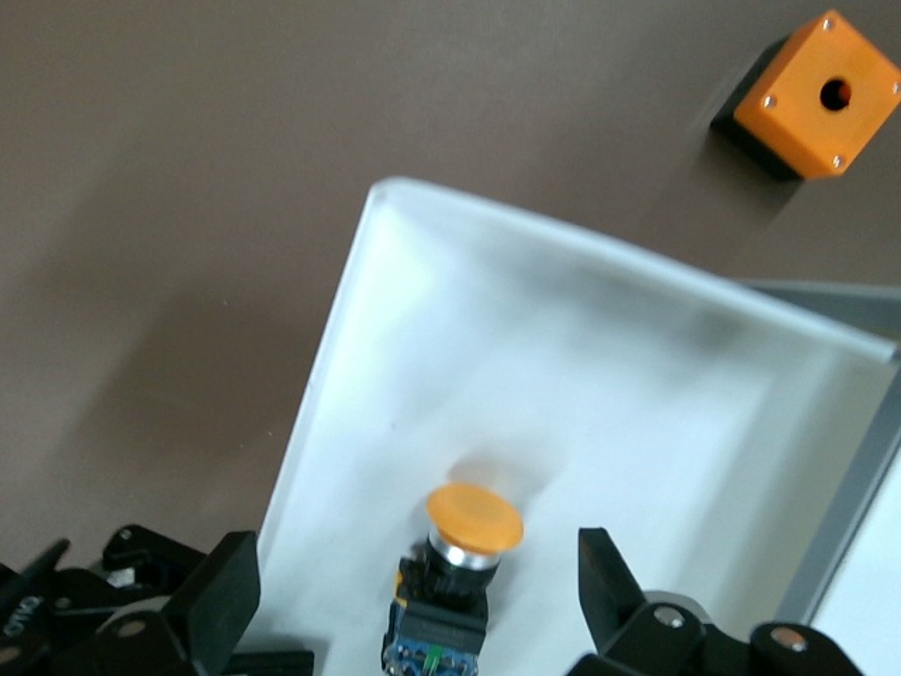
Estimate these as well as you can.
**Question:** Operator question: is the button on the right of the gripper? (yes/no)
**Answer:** Yes.

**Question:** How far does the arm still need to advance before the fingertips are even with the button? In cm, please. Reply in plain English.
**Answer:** The button is 3.0 centimeters ahead.

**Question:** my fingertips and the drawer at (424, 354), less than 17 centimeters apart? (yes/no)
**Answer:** Yes.

